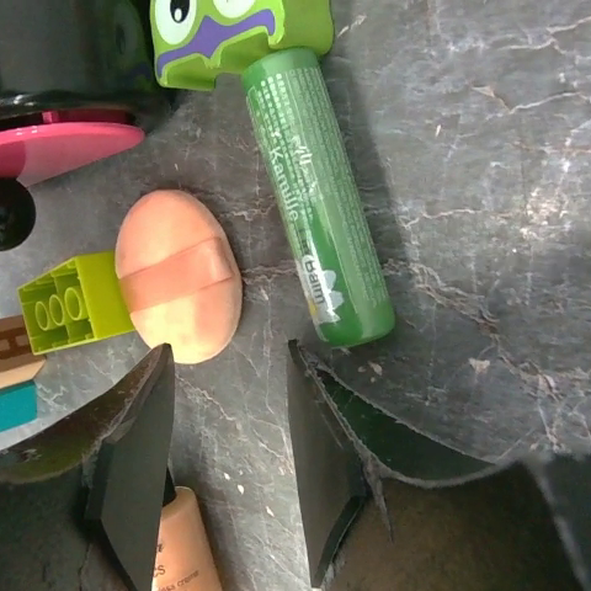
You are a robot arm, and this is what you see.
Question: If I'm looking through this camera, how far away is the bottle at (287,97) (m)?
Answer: It's about 0.118 meters away.

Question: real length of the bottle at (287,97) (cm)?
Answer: I'd say 6.7 centimeters.

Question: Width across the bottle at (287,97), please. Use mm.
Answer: The bottle at (287,97): about 17 millimeters.

